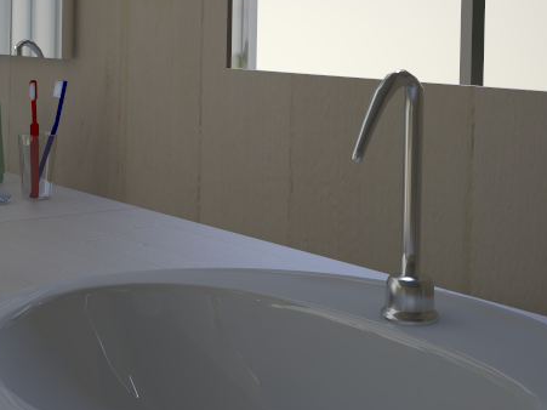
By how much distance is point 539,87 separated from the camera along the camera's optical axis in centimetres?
102

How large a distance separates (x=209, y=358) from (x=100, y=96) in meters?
0.66

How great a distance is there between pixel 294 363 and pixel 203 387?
9 centimetres

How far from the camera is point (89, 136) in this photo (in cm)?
163

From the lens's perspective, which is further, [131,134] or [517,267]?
[131,134]

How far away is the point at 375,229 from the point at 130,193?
48 cm

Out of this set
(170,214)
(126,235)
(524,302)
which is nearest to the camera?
(524,302)

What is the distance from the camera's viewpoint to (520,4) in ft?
3.36

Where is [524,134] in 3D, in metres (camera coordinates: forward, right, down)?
(1.03, 0.24, -0.07)

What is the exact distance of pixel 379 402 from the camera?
948mm

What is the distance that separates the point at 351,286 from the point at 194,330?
0.16 m

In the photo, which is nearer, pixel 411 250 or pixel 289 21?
pixel 411 250

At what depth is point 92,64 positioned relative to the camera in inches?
63.4

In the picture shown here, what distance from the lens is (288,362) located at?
3.34 feet

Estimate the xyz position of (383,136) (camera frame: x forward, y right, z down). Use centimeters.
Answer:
(117, 12, -7)

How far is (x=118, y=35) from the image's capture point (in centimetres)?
155

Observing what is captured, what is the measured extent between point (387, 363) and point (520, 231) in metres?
0.21

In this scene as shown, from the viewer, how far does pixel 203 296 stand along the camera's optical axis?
1057 mm

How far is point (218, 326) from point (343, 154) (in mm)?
273

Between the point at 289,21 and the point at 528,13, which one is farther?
the point at 289,21

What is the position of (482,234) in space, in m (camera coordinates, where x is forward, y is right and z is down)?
(1.08, 0.20, 0.03)

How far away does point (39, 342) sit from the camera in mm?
967

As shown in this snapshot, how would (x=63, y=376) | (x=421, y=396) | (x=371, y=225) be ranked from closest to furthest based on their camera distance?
(x=421, y=396)
(x=63, y=376)
(x=371, y=225)
